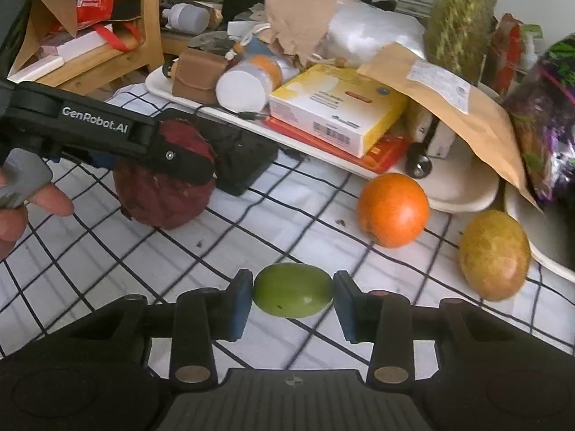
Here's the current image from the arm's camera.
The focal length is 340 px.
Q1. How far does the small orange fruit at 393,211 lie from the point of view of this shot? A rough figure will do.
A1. The depth is 21 cm.

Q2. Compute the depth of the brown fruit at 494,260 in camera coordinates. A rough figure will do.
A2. Around 19 cm.

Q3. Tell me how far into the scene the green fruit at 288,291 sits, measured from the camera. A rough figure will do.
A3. I'd say 13 cm.

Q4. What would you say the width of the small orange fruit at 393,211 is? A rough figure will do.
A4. Probably around 5 cm.

